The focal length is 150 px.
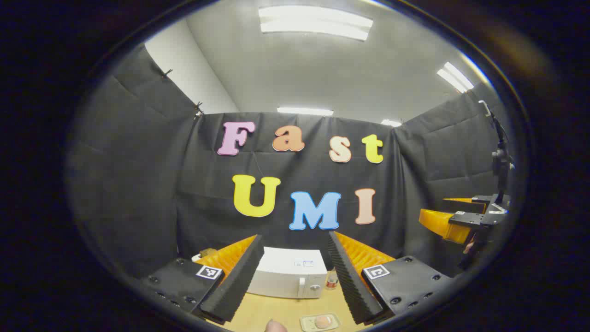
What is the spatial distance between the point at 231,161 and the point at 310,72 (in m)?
2.400

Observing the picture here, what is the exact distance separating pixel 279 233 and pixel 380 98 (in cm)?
337.9

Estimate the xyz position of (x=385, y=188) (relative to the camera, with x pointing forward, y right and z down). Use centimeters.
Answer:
(108.6, 77.0, 18.6)

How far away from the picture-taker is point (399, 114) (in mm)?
2754

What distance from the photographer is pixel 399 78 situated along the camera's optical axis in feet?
5.412

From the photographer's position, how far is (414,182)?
91.3cm

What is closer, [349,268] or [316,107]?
[349,268]

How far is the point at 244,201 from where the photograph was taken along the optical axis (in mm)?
1014

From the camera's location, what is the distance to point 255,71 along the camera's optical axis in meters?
2.171

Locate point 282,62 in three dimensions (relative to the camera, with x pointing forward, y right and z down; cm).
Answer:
(196.0, -22.2, -215.9)

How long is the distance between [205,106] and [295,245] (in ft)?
9.272

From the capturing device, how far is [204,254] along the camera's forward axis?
1.948ft

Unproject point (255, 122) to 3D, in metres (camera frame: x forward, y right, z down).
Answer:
(1.186, -0.348, -0.466)

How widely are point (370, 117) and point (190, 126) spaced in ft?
12.650

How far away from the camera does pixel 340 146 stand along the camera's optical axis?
1106 mm

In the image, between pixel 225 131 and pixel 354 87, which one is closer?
pixel 225 131

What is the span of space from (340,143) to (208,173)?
3.566 ft

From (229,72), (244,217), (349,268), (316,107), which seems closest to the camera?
(349,268)

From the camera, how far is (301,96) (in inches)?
117.09

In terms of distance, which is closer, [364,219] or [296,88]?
[364,219]

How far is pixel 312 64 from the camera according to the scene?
1957 millimetres

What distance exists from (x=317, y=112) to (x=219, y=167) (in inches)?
119.41

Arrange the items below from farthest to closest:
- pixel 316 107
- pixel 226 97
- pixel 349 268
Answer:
pixel 316 107, pixel 226 97, pixel 349 268
